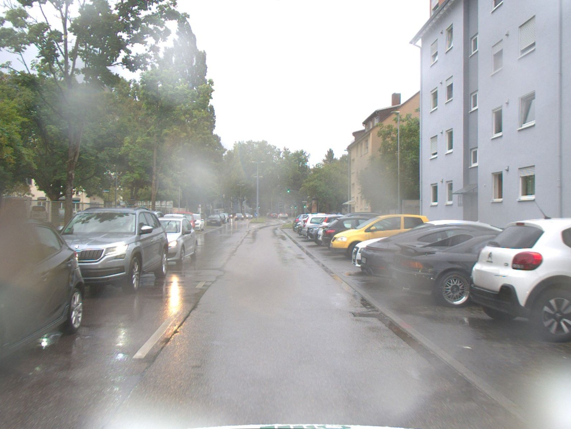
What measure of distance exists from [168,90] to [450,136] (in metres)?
16.2

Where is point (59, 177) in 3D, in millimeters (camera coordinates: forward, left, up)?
(32616, 12918, 2018)

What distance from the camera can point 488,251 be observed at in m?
8.22

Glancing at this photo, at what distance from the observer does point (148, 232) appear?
12.2 m

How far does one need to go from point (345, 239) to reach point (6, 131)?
13.5 metres

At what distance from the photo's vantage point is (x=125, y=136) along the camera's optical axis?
117 ft

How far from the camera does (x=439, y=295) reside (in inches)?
394

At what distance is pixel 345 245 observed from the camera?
66.4 feet

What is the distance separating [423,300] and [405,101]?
155 ft

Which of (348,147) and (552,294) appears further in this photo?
(348,147)

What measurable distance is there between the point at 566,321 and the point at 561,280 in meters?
0.47

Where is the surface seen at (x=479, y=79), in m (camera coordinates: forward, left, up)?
(28.02, -9.39, 6.23)

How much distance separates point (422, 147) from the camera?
125 ft

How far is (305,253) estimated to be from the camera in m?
22.9

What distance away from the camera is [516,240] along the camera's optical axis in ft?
24.2

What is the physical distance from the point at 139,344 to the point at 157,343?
0.22m

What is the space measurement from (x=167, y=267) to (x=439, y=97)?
2461 centimetres

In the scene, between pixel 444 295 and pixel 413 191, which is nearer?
pixel 444 295

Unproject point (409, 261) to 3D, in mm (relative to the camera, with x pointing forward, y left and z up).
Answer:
(10199, -2187, -795)

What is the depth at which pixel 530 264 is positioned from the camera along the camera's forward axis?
7.34 metres

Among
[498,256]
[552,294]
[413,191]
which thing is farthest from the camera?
[413,191]

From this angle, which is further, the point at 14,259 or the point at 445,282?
the point at 445,282

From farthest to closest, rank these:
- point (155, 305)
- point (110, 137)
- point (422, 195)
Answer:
1. point (422, 195)
2. point (110, 137)
3. point (155, 305)
